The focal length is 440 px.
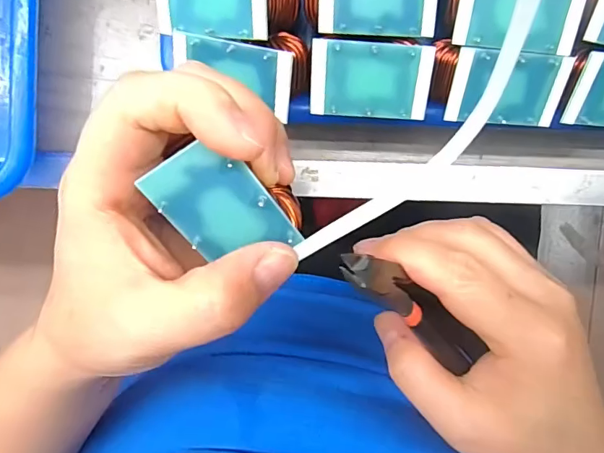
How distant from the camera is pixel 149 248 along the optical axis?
0.144 m

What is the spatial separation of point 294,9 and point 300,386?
0.201 m

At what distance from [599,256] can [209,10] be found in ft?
3.368

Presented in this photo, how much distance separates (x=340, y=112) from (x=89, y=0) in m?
0.156

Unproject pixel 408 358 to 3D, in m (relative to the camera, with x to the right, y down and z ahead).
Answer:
(0.043, 0.052, 0.173)

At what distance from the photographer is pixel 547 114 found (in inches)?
7.32

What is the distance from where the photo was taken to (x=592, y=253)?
0.934 m

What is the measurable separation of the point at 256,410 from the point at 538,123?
20.7cm

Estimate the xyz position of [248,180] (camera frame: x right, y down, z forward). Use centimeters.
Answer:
(-1.5, -1.4, 13.4)

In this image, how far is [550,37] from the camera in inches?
6.92

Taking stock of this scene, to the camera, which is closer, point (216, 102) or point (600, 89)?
point (216, 102)

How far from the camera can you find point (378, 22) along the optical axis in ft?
0.599

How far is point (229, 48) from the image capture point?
0.595 ft

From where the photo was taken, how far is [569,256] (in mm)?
933

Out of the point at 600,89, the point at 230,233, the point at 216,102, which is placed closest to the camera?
the point at 216,102

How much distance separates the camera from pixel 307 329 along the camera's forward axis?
298 millimetres

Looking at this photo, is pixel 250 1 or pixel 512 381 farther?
pixel 250 1

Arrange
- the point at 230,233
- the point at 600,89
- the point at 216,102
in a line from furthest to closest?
the point at 600,89 → the point at 230,233 → the point at 216,102

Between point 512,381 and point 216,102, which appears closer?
point 216,102

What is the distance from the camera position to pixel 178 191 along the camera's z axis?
5.33 inches

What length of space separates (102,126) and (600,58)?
7.13 inches

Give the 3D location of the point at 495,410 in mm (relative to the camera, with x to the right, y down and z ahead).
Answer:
(71, 67, 157)

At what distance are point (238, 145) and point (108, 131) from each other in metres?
0.037
